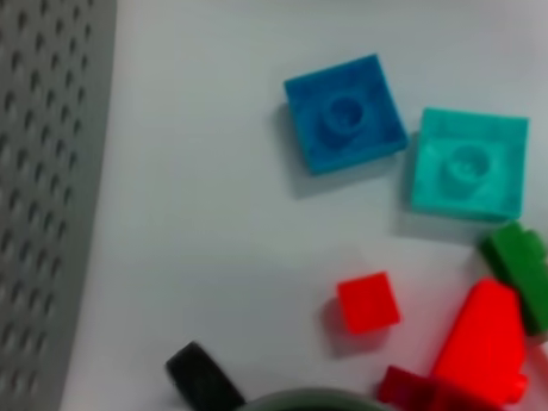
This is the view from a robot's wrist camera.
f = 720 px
What width must the gripper clear to close on the teal block at column 471, row 155, in centimetres?
approximately 3.1 centimeters
Report the depth value at the teal block at column 471, row 155. [centimetres]
approximately 22.4 centimeters
